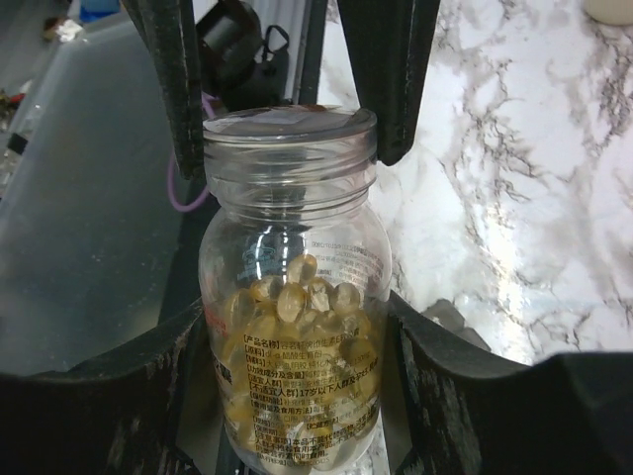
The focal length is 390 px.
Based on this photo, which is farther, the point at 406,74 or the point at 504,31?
the point at 504,31

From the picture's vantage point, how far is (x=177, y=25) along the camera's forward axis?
6.2 centimetres

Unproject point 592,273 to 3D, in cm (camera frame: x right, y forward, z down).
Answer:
(21.7, 30.5, 2.7)

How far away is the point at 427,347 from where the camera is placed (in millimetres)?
83

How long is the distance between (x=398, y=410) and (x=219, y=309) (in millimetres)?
52

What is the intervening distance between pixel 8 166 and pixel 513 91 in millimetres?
785

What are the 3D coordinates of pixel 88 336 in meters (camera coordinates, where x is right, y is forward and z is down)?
(-0.269, 0.448, 0.113)

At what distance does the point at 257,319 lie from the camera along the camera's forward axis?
0.283ft

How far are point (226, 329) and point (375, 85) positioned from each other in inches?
2.53

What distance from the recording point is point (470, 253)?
344mm

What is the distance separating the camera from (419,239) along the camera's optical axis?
0.365 metres

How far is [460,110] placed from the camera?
40.8 cm

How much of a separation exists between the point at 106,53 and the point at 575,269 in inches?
32.05

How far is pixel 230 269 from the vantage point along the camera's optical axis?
8.9 centimetres

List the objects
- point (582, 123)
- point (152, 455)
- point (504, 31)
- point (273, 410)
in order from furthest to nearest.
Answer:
point (504, 31)
point (582, 123)
point (273, 410)
point (152, 455)

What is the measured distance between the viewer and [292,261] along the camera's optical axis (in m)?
0.085

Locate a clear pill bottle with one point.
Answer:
[292,345]

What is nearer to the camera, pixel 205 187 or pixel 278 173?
pixel 278 173
